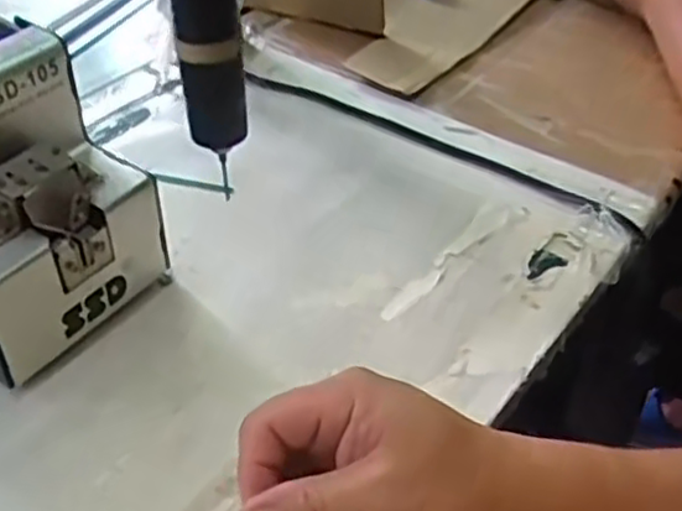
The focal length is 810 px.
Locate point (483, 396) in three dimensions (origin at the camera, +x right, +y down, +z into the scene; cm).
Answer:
(8.2, 8.2, 46.2)

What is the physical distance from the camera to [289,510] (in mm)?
330

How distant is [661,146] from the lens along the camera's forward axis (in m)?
0.629

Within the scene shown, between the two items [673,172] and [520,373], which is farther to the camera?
[673,172]

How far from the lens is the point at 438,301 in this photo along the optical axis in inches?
20.05

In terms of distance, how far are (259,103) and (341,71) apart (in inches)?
2.95

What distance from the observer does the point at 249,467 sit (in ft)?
1.150

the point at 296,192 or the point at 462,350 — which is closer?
the point at 462,350

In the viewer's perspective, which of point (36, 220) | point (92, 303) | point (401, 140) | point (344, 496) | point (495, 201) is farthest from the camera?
point (401, 140)

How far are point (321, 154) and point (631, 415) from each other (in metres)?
0.441

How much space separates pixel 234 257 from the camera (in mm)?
544

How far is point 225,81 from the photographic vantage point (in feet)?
1.509

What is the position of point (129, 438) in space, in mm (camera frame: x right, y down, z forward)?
(-114, 99, 433)

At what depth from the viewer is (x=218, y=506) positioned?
397 millimetres

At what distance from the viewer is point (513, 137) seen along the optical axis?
25.71 inches

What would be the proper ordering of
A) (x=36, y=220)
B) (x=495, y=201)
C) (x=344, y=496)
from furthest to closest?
1. (x=495, y=201)
2. (x=36, y=220)
3. (x=344, y=496)

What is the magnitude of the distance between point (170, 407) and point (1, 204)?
0.138 meters

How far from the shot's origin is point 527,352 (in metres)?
0.483

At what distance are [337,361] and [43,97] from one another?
221 mm

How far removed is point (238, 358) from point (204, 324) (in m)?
0.035

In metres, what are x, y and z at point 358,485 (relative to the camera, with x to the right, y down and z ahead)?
(0.007, 0.096, 0.332)

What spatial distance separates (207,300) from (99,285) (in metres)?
0.068

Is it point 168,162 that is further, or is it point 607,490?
point 168,162
